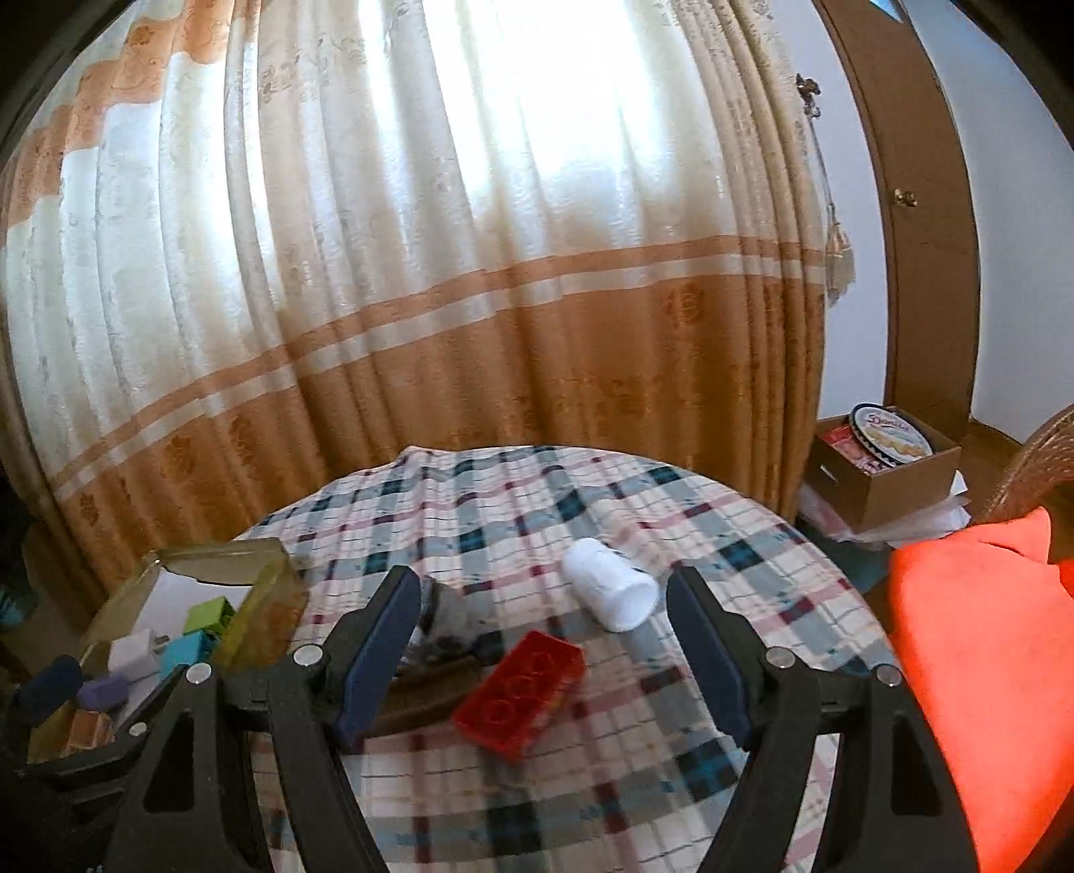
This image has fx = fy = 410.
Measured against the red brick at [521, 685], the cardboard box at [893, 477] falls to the right in the image.
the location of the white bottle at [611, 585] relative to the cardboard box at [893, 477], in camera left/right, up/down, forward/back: 66.6 centimetres to the left, 3.1 centimetres down and 40.2 centimetres back
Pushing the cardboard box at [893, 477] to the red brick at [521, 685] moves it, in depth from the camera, closer
